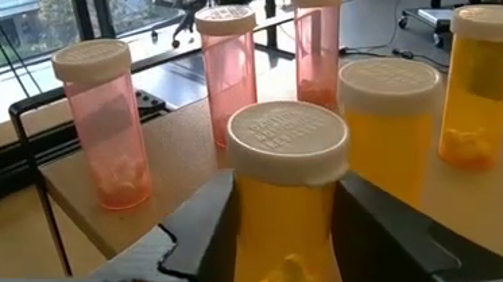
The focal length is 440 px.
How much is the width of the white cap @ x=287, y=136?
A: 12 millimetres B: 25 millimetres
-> B: 25 millimetres
